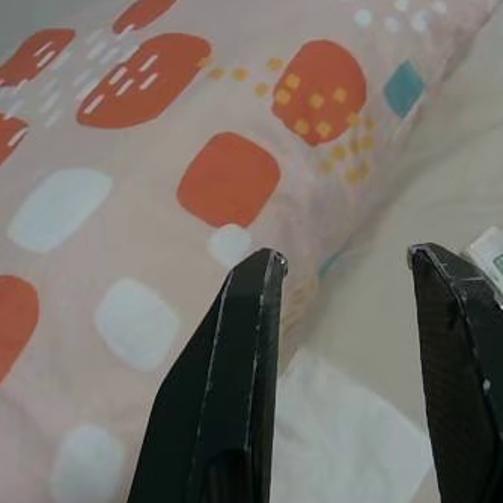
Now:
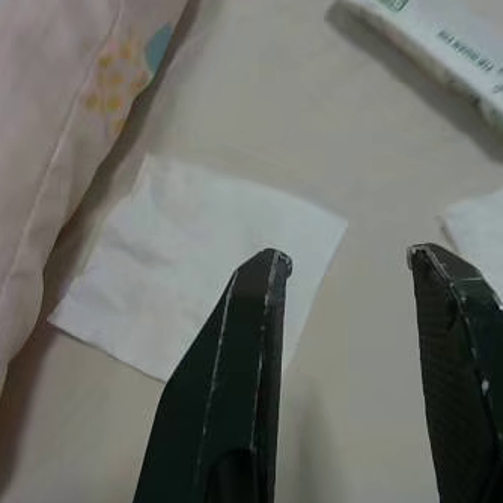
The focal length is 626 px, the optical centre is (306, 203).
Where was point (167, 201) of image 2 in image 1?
[310, 389]
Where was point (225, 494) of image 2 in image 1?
on the gripper
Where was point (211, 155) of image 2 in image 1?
[348, 358]
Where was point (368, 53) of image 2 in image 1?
hidden
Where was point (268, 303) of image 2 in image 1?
on the gripper
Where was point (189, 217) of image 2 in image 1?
[324, 407]
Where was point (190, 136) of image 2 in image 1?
[335, 336]
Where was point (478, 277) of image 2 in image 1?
on the gripper
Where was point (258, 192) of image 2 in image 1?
[378, 401]
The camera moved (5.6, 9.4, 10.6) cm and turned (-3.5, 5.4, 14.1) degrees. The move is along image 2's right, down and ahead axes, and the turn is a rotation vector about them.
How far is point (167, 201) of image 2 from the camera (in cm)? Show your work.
Match in image 1: (310, 389)
Lens distortion: small
Corrected for the turn = (310, 389) rotated by (3.5, -5.4, -14.1) degrees = (292, 349)
Parallax in y = 349 − 201 = 148 px
Pixels from centre = 349 − 203 = 146 px
Depth = (focal length × move down − pixels from centre × move ahead) / parallax = (626 × 9.4 − 146 × 10.6) / 148 = (5884.4 − 1547.6) / 148 = 4336.8 / 148 = 29.3 cm
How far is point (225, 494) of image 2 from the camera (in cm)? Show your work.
Match in image 1: it moves with the camera, so can't triangulate
Depth by eye ≈ 6.8 cm
